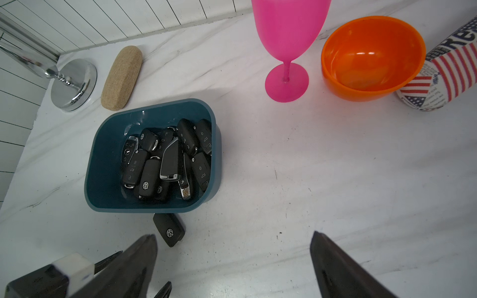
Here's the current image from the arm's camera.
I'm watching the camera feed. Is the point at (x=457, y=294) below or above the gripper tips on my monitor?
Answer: Below.
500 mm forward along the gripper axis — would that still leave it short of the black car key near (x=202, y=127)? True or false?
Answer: False.
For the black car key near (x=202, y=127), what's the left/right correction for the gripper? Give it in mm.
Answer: 58 mm to the left.
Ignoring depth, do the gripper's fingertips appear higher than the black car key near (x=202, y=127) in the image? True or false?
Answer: False.
